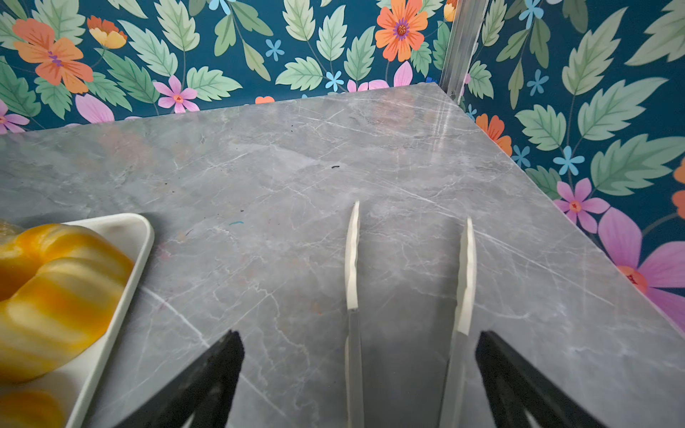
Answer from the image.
The side offset from the fingertips to the orange-brown pastry at 84,265 works out to 177 mm to the left.
In the left-right direction, the tray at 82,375 is displaced from the claw by 171 mm to the left.
The orange-brown pastry at 84,265 lies ahead of the gripper tips, along the gripper axis, by 63 mm.
The forward distance from the fingertips along the approach axis to the tray is 30 mm.
